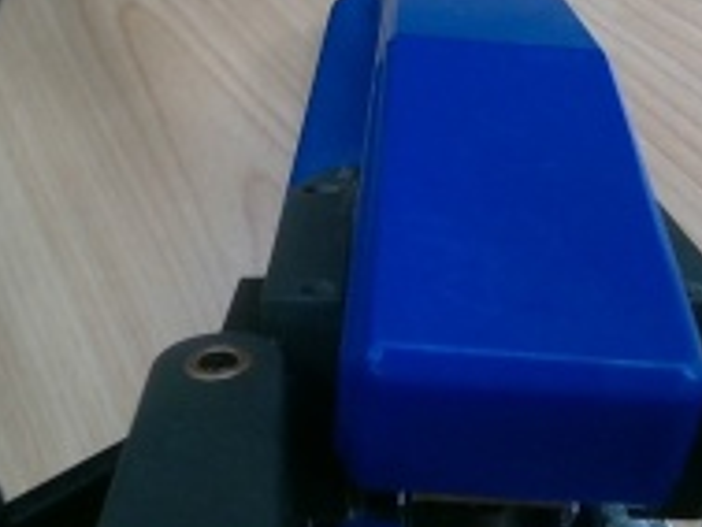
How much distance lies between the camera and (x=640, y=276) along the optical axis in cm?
6.9

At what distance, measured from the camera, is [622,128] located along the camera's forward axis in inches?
3.35

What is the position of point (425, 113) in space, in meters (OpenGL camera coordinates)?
(0.008, 0.016, -0.086)

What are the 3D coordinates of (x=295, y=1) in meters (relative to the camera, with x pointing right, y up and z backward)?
(-0.013, 0.060, -0.181)

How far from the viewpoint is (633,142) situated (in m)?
0.08

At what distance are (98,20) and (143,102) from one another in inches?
1.11

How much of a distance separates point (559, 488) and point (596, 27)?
0.463 feet

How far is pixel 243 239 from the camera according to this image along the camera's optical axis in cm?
14.2

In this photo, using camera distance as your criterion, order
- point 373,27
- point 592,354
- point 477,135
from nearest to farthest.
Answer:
point 592,354 < point 477,135 < point 373,27

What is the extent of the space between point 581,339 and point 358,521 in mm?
27

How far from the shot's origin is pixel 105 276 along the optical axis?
137mm

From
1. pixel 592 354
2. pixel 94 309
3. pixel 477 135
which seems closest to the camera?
pixel 592 354

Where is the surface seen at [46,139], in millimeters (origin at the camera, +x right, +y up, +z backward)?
(-57, 24, -154)

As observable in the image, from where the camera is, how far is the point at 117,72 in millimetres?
165

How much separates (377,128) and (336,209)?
0.01 m

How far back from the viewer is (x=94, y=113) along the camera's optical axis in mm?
158

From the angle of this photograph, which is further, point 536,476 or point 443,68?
point 443,68

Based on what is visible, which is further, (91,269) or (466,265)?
(91,269)

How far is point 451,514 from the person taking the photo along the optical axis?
72 mm

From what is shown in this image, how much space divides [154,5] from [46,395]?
9.4 centimetres

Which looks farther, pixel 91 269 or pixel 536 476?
pixel 91 269

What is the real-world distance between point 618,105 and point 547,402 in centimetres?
4.1

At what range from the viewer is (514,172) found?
0.08 m
